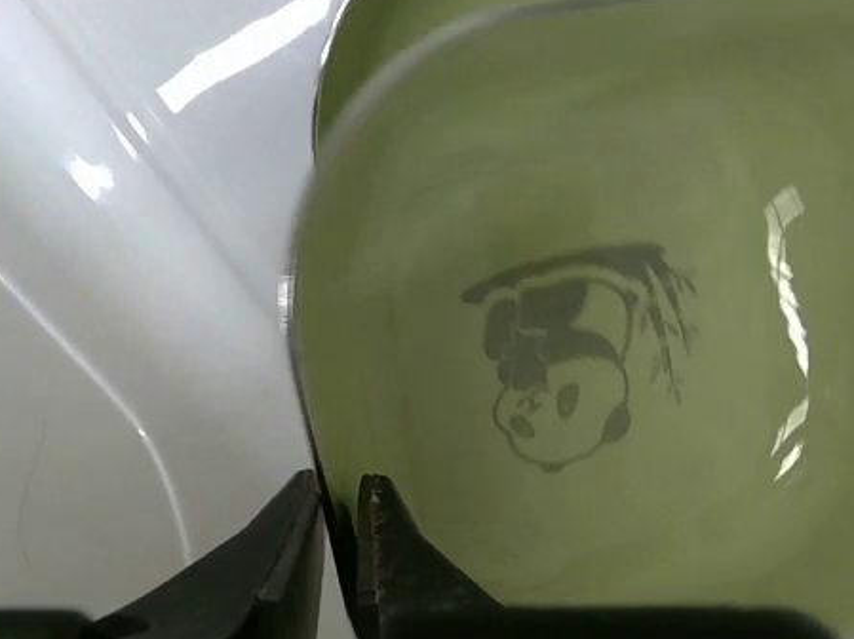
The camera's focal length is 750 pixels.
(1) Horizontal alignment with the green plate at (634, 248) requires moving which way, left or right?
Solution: Right
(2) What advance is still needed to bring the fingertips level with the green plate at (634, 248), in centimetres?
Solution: Approx. 7.2 cm
